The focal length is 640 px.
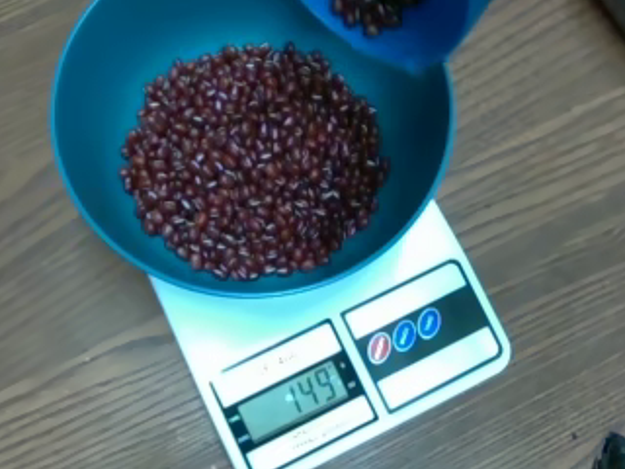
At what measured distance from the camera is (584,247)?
0.364 meters

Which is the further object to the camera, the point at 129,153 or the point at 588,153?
the point at 588,153

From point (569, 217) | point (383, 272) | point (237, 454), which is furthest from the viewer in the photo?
point (569, 217)

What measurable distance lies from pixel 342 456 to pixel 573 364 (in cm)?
13.4

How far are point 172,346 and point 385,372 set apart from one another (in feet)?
0.371

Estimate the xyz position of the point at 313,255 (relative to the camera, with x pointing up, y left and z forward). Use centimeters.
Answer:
(-1.0, 0.0, 30.4)

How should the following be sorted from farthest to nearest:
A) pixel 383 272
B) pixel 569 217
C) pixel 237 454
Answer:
pixel 569 217, pixel 383 272, pixel 237 454

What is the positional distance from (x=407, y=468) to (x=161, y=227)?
0.571ft

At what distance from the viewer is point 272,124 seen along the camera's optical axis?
31.2cm

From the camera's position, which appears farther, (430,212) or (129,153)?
(430,212)

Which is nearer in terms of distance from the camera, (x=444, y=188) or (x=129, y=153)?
(x=129, y=153)

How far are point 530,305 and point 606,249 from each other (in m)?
0.057

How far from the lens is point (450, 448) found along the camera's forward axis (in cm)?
32.7

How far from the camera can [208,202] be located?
0.992 ft

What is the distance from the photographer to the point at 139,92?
1.050 ft

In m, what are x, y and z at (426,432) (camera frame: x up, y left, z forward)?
(-0.103, -0.059, 0.329)

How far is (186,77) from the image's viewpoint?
1.073 feet

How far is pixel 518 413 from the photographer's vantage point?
33.4cm

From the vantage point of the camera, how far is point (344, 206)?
312 millimetres

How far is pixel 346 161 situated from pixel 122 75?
117 millimetres

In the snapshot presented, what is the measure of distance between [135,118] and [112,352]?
0.123 m

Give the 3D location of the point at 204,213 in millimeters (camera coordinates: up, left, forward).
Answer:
(10, 52, 301)

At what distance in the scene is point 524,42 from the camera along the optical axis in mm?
403
